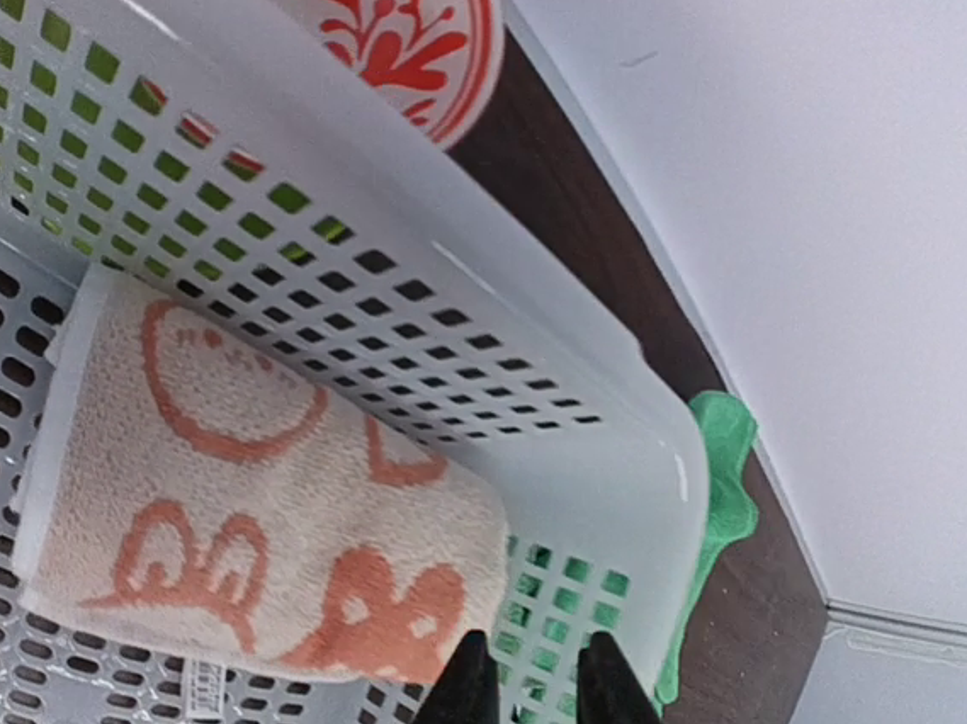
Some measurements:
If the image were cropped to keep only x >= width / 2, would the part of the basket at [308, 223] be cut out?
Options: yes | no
yes
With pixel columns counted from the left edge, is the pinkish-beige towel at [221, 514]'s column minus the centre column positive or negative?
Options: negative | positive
negative
